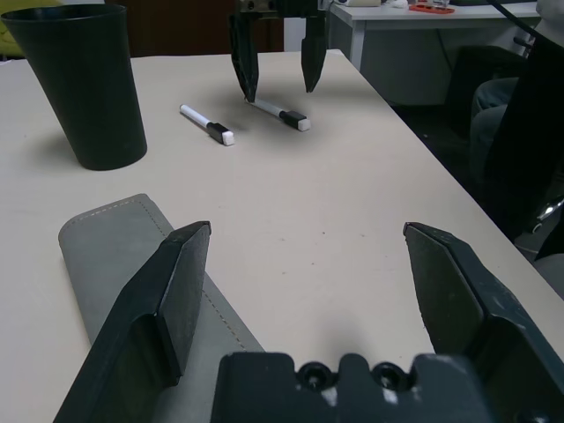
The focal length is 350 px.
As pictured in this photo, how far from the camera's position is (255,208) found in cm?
25.1

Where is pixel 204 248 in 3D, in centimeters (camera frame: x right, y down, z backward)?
(-2.8, 1.2, -12.0)

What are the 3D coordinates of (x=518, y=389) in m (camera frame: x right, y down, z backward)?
(0.047, 0.035, -0.068)

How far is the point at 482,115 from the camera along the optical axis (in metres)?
1.205

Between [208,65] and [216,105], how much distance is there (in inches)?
7.34

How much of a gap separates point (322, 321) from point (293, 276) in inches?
1.32

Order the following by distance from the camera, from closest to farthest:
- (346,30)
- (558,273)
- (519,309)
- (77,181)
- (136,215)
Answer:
(519,309) < (136,215) < (77,181) < (558,273) < (346,30)

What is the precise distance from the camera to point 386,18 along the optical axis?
3.993ft

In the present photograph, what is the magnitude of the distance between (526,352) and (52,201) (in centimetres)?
29.8

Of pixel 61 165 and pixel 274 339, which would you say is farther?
pixel 61 165

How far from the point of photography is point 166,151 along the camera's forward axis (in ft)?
1.062

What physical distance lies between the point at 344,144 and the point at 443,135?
1787 millimetres

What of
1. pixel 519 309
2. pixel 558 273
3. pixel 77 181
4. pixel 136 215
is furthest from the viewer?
pixel 558 273

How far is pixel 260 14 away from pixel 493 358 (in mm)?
295

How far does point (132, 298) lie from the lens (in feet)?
0.269

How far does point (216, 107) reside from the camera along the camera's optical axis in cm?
41.0

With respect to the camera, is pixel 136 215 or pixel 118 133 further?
pixel 118 133

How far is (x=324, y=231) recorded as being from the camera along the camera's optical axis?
0.229 m

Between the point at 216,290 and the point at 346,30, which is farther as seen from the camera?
the point at 346,30

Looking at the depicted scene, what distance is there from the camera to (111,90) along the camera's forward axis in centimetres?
26.3

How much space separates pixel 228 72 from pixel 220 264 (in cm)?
40.5

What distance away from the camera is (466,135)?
6.037ft

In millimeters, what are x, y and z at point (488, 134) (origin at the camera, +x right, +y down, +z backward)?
(708, -272, -1190)
